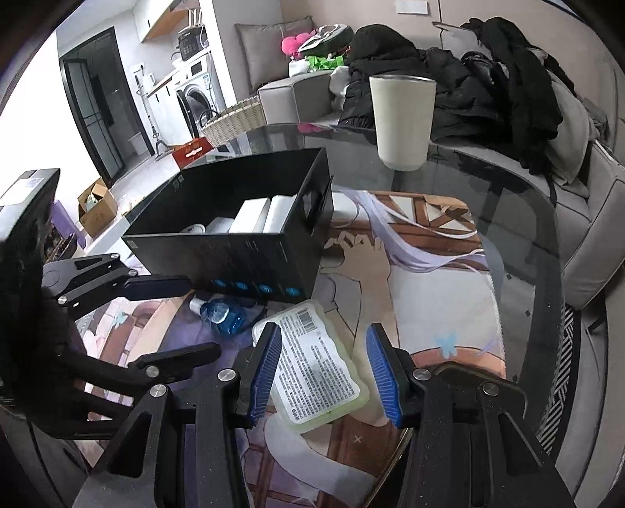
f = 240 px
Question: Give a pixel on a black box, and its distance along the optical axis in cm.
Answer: (250,238), 13.4cm

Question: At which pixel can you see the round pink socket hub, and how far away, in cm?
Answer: round pink socket hub not found

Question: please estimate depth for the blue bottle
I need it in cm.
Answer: 17.7

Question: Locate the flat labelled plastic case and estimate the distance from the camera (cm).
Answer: (313,363), 13.7cm

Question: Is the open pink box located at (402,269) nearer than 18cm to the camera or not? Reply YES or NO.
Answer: open pink box not found

